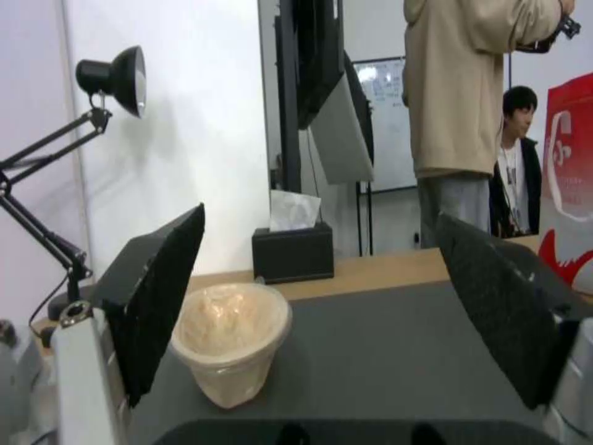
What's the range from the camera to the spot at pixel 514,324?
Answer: Roughly 8.5cm
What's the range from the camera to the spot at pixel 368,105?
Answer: Roughly 200.2cm
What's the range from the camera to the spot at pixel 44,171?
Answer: Roughly 80.1cm
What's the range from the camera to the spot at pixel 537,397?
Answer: Roughly 8.0cm
